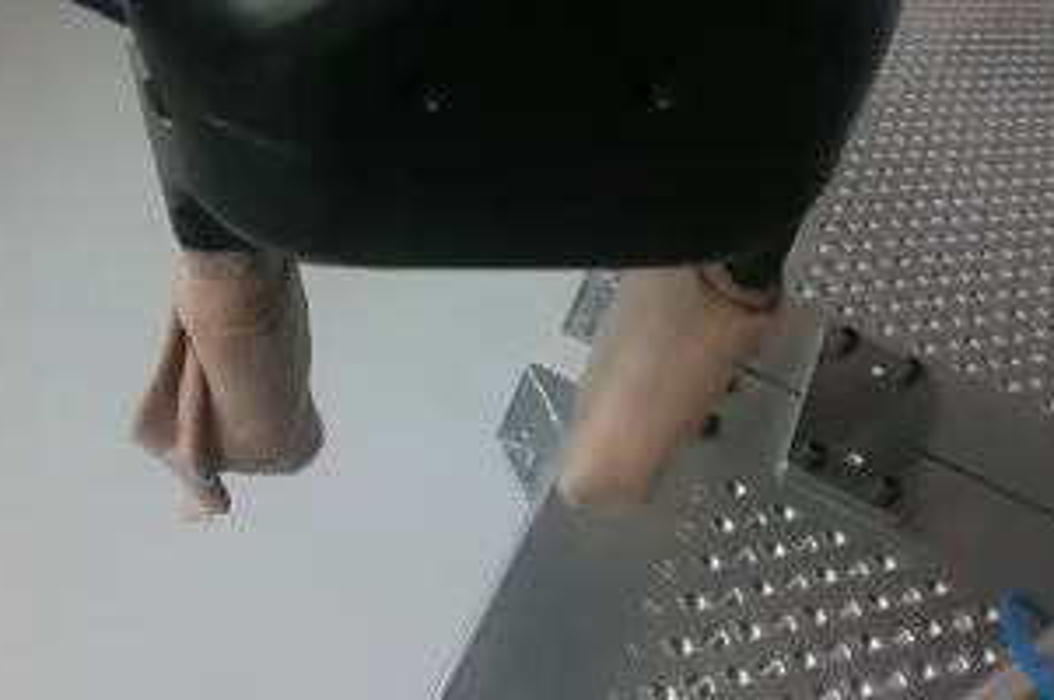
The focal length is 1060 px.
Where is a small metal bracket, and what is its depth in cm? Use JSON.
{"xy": [870, 400], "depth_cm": 45.7}
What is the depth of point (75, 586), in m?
0.34
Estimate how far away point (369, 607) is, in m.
0.35
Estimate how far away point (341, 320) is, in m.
0.46
